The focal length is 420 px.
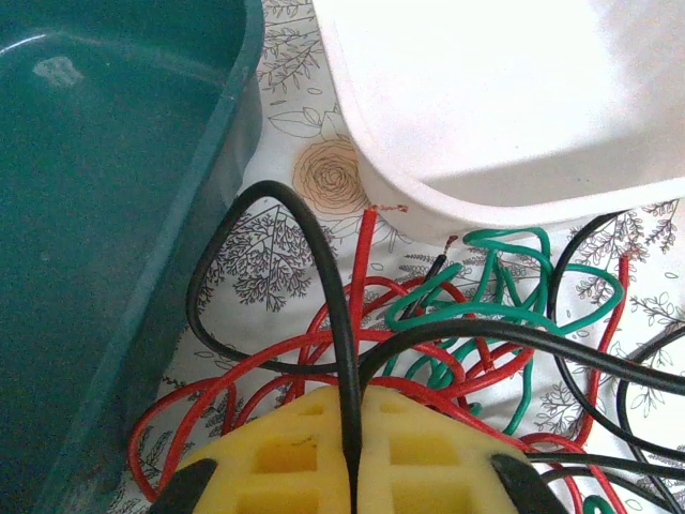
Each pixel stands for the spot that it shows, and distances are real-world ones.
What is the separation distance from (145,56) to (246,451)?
20.2 centimetres

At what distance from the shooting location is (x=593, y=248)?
0.605ft

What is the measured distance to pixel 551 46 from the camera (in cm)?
21.1

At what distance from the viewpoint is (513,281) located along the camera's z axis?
17.9 cm

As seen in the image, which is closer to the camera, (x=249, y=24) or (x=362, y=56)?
(x=249, y=24)

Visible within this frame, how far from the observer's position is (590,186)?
7.53 inches

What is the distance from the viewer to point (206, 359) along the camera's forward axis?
0.169 m

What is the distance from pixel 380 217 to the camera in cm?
18.7

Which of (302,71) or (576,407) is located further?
(302,71)

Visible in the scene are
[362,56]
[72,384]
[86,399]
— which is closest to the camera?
[86,399]

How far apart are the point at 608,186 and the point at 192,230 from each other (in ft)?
0.598

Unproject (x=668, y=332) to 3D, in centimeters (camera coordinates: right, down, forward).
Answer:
(13.7, 3.2, 17.5)

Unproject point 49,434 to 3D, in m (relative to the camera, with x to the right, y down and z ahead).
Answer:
(-0.114, 0.068, 0.158)

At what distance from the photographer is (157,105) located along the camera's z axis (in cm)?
19.7

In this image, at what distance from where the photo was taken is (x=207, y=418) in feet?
0.535

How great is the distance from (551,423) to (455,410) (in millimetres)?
58

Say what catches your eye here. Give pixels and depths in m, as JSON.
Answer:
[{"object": "teal tray", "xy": [86, 214], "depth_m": 0.182}]
